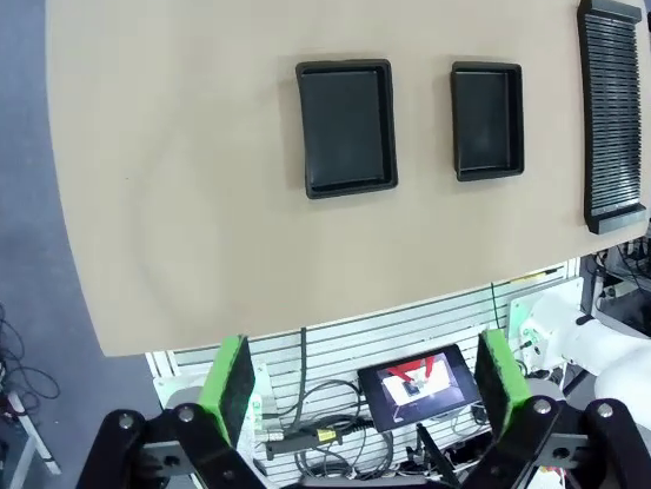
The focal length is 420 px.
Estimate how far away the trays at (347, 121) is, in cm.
60.5
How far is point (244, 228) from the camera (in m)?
0.603
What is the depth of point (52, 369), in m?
1.331
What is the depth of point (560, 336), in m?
0.891
